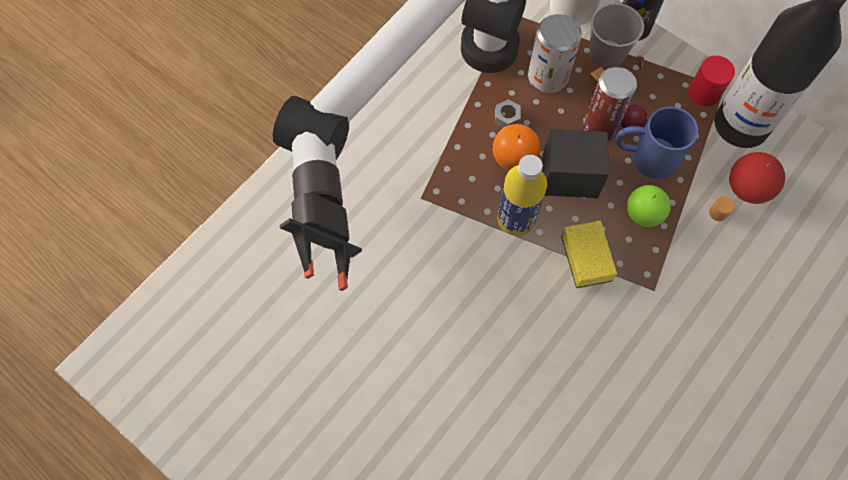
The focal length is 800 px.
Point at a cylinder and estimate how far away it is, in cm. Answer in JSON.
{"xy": [711, 80], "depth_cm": 121.3}
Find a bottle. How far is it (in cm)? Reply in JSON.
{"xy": [522, 196], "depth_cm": 107.0}
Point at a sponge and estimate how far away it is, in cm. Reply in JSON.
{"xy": [588, 254], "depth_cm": 114.3}
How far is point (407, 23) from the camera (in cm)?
106.7
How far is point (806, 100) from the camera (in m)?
1.702
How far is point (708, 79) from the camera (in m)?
1.214
